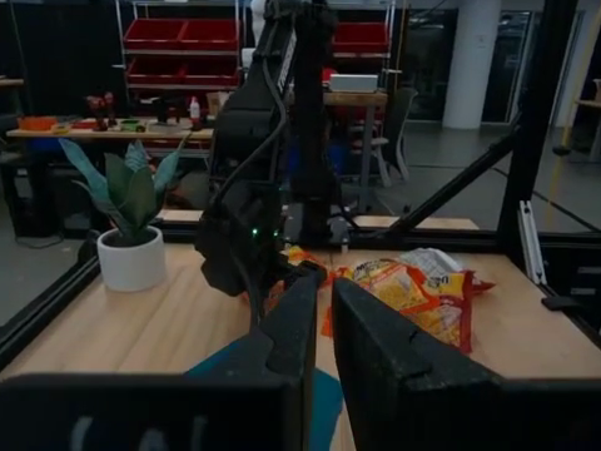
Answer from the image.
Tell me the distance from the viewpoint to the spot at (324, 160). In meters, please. 0.709 meters
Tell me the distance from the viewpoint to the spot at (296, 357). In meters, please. 0.064 meters
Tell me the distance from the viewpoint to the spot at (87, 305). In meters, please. 0.582 meters
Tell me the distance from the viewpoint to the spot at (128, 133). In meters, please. 2.769 meters
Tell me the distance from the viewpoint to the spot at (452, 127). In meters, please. 5.366 meters
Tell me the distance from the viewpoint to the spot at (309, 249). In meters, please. 0.774 meters
